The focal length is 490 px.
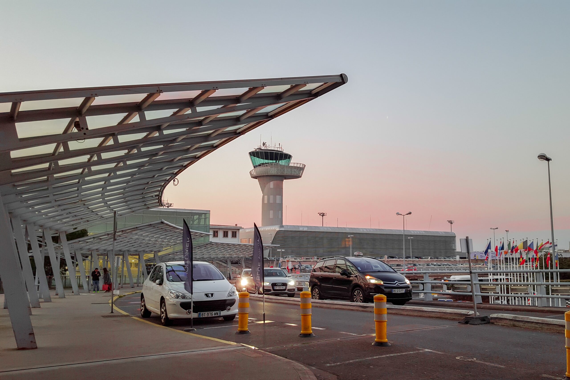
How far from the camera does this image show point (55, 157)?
1049cm

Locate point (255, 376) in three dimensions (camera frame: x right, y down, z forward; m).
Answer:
(-0.39, 2.40, 6.28)

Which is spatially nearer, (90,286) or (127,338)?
(127,338)

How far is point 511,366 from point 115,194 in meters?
17.2

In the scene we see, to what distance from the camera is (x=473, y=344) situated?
8.63m

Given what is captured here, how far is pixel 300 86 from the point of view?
35.9 feet

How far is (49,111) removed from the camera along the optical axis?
29.1 ft

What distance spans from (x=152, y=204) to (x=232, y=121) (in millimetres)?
15065

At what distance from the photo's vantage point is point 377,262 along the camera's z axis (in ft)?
57.9

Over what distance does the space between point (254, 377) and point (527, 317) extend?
716 centimetres

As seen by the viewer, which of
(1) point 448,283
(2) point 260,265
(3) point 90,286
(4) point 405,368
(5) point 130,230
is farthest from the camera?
(3) point 90,286

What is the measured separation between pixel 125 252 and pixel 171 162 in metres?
28.9

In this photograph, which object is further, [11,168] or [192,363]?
[11,168]

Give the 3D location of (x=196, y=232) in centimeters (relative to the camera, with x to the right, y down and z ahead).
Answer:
(-620, 295, 3425)

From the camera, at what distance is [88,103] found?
8922 mm

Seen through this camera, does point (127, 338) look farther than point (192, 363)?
Yes

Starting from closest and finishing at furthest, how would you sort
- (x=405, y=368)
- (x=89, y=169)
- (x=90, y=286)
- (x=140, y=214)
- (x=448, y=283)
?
(x=405, y=368)
(x=89, y=169)
(x=448, y=283)
(x=90, y=286)
(x=140, y=214)

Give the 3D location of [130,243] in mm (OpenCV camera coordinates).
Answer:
(-11770, 4096, 37250)

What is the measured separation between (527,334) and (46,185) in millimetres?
13128

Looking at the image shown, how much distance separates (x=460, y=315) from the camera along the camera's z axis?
12273 mm

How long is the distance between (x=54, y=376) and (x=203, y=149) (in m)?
10.3

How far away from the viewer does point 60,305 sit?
65.0 feet

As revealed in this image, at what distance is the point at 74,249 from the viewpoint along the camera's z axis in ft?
107
